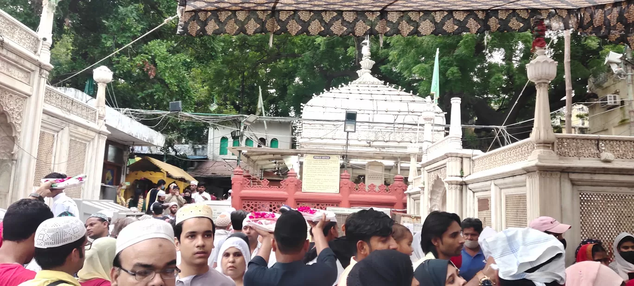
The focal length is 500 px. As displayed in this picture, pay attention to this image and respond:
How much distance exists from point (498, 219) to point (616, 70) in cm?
878

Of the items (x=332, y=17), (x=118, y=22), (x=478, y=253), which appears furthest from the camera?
(x=118, y=22)

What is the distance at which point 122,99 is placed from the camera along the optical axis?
71.7ft

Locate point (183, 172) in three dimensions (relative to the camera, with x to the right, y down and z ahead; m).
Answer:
(-6.92, 1.53, 25.62)

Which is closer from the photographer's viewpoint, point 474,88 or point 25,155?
point 25,155

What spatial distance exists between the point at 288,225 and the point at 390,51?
21.9 metres

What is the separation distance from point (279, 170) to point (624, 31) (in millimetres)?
21737

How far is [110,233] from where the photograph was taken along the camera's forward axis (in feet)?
17.8

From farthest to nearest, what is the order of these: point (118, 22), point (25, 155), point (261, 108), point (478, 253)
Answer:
point (261, 108), point (118, 22), point (25, 155), point (478, 253)

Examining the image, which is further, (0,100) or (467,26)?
(0,100)

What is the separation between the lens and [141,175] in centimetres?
2328

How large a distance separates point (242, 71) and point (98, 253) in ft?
93.2

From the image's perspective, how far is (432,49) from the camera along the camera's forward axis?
19.5 m

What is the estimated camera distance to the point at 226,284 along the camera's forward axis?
9.67 ft

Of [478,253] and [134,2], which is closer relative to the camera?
[478,253]

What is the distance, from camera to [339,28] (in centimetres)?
576

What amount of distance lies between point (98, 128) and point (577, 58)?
17.4m

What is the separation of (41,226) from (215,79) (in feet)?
93.8

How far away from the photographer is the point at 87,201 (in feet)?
33.3

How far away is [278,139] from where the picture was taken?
32062 mm

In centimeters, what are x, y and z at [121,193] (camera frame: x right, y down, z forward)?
(-738, 189, 1867)

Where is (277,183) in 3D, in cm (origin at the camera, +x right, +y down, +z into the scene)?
(-209, 215, 2617)

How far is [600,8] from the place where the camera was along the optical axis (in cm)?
527
